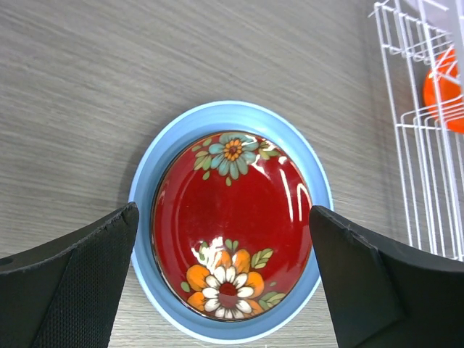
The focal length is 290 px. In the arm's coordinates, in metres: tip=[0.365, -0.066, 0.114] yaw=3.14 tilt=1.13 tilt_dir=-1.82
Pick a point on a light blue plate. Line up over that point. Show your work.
Light blue plate: at (218, 116)
Where the gripper would land: (180, 216)
Gap right in the picture ≈ 0.032 m
Gap up in the picture ≈ 0.087 m
Picture right, in the arm's axes = (cos(yaw), sin(yaw)) = (cos(3.14), sin(3.14)) = (-1.000, 0.002)
Picture up, in the arm's axes = (-sin(yaw), cos(yaw)) = (-0.002, -1.000)
Move = gap right × picture right + gap up × picture up = 0.032 × (-1.000, 0.002) + 0.087 × (-0.002, -1.000) = (-0.032, -0.087) m
New position = tip + move = (0.365, -0.066) + (-0.032, -0.087) = (0.333, -0.153) m
Length of the move = √((-0.032)² + (-0.087)²) = 0.093 m
Lined up before moving (within 0.02 m)? 0.093 ≥ 0.02, so no
